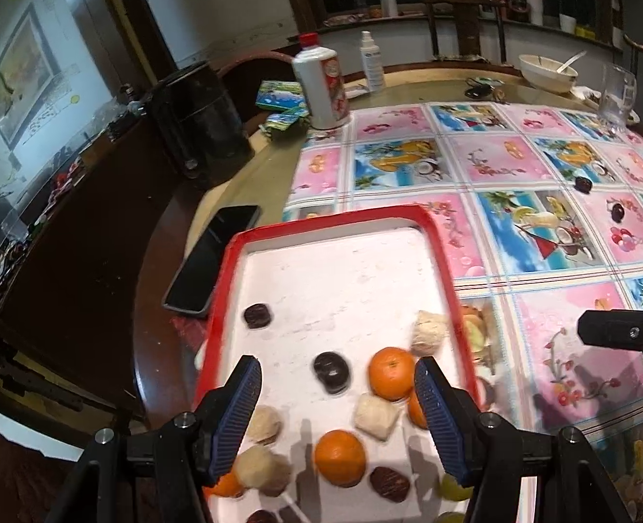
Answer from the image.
Guess how far point [301, 122] is from the lens. Answer in mm. Roughly is fine. 544 mm.
Judging by depth only, is the white bottle at [320, 86] nearer to the viewer than the orange at [391, 373]? No.
Find the distance between the red-rimmed tray at [225, 294] and the camera. Answer in mm. Roughly is fine. 277 mm.
Which is at a greater distance from the camera, the counter at [438, 81] or the brown date at [390, 484]? The counter.
Could you work out the distance between the dark plum at [332, 372] and the red-rimmed tray at [225, 294]? Answer in mm. Roughly is fine. 134 mm.
